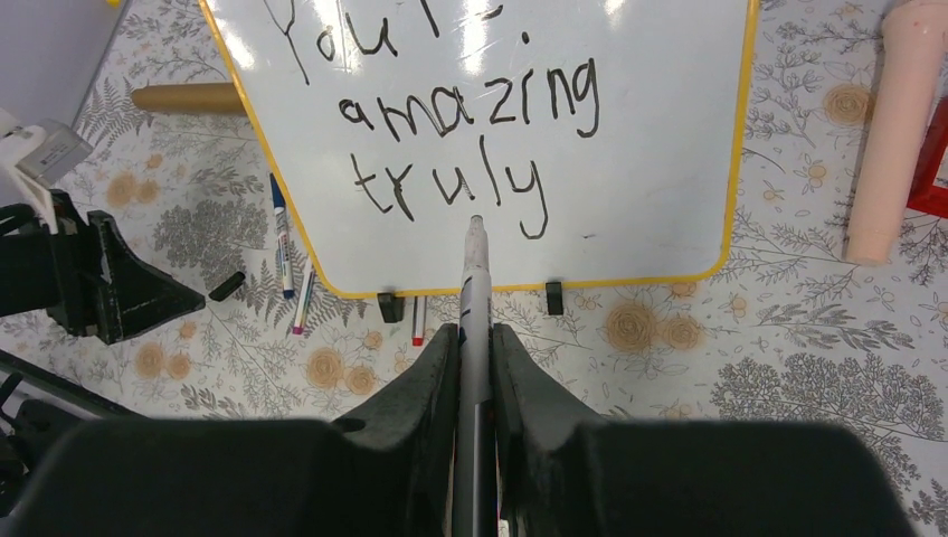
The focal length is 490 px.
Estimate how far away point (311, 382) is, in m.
0.473
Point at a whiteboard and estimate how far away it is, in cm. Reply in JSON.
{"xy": [570, 100], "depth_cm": 32.3}
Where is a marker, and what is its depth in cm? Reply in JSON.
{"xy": [284, 263], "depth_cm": 49.8}
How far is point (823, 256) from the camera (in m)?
0.388
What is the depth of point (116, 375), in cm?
53.2
